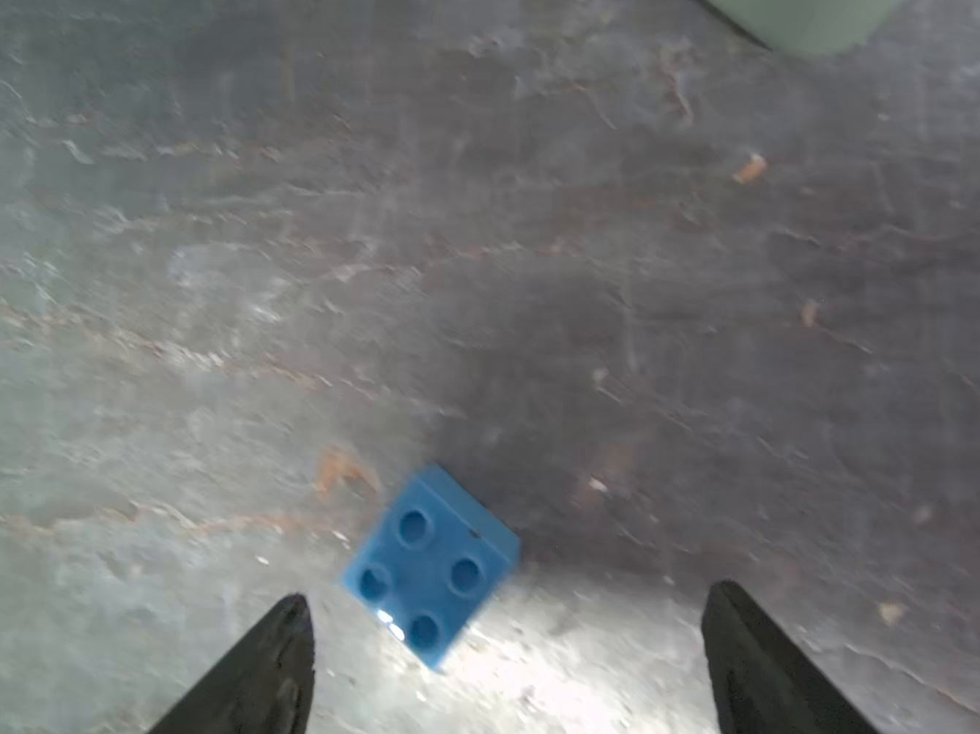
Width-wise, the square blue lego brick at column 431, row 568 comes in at 1.2 inches.
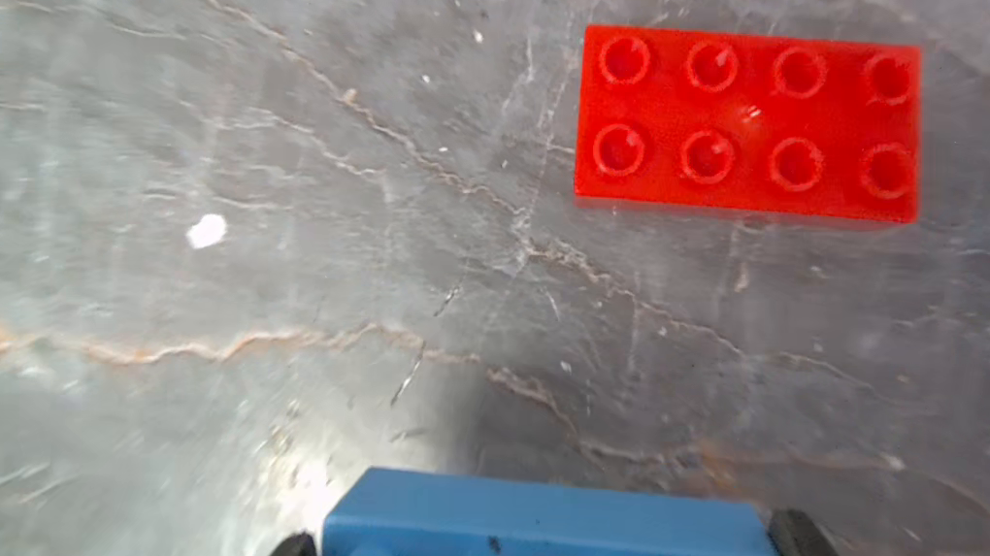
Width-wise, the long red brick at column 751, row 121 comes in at 1.3 inches.
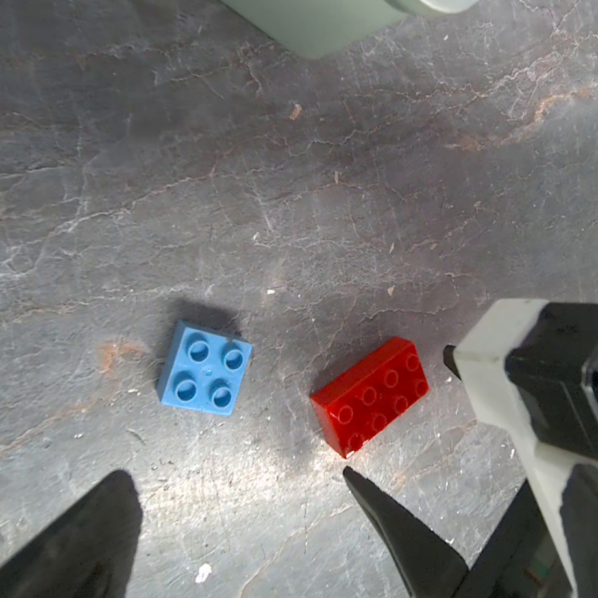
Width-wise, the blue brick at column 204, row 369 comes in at 1.3 inches.
